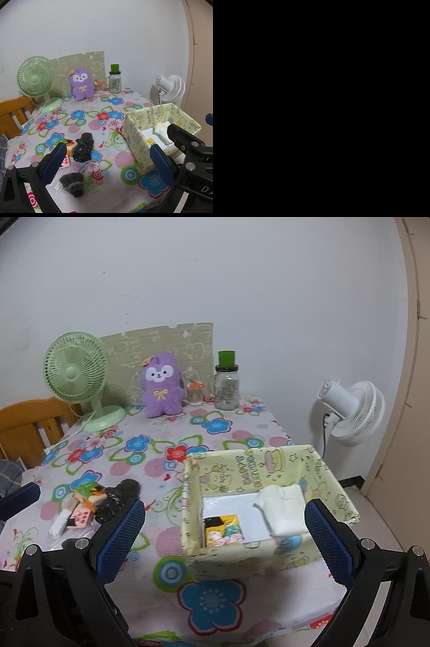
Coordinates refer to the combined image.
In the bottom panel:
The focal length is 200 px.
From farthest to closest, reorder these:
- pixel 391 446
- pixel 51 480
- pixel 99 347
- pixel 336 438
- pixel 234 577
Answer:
pixel 391 446 > pixel 336 438 > pixel 99 347 > pixel 51 480 > pixel 234 577

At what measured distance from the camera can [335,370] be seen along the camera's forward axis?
771 millimetres

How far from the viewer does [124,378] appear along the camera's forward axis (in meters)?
0.70

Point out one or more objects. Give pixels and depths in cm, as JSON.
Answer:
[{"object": "pale yellow cartoon-print box", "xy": [249, 475], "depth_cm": 30.8}, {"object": "purple plush bunny", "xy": [159, 389], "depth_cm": 61.6}, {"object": "colourful packet", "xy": [224, 530], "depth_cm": 24.8}, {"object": "white floor fan", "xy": [352, 412], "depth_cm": 65.1}, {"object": "folded white cloth", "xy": [284, 508], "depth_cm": 26.7}]

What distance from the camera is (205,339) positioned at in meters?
0.68

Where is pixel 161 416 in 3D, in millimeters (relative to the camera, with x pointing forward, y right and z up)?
(641, -172, 51)

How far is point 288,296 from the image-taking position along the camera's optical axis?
0.61m

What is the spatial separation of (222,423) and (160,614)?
1.605ft

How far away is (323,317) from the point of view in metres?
0.65

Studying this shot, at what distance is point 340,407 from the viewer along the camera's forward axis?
2.179 feet

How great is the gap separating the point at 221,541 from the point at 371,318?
108.5 centimetres

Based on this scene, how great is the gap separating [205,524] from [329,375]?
2.718 feet

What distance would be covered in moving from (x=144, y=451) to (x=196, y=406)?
0.913 feet

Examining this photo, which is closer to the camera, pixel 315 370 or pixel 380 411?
pixel 380 411

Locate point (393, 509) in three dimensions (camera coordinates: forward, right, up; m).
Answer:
(0.846, 1.130, -0.472)

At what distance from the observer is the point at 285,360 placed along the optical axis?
738mm

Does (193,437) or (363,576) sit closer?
(363,576)

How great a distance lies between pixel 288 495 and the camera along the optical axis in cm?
29.2
